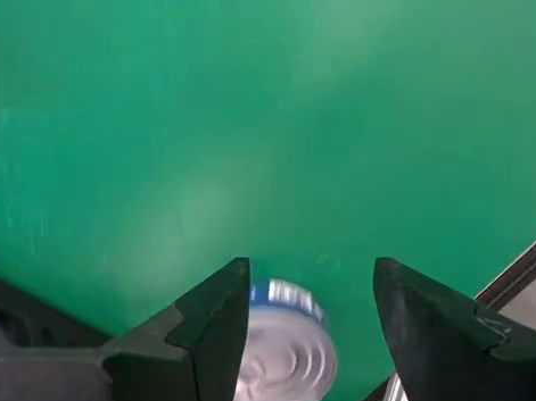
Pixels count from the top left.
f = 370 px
aligned with the tin at pixel 281,353 within 5 cm? (Y/N)
N
Is the tin at pixel 281,353 beyond where the jaws end up after a 6 cm advance along their pointing direction? (Y/N)
Y
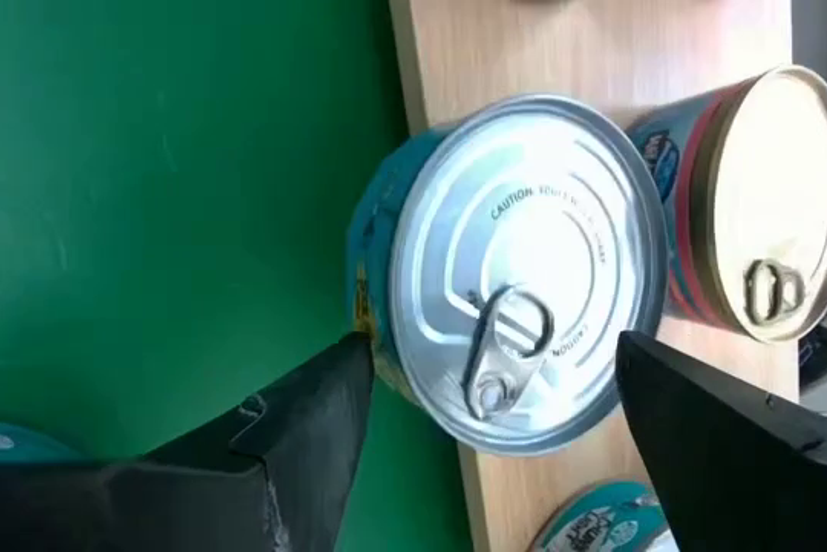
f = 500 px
Is the pale gold lid at pixel 775,200 beyond where the jaws end up after a 8.5 cm advance along their pointing direction? (Y/N)
N
